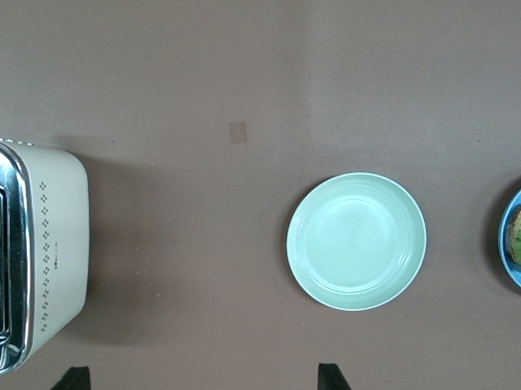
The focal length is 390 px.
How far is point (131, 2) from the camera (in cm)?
51.7
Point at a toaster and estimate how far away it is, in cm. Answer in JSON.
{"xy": [0, 205], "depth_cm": 37.1}
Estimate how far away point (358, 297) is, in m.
0.562
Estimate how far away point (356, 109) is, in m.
0.539
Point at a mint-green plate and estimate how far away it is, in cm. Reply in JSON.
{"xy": [357, 234], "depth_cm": 55.6}
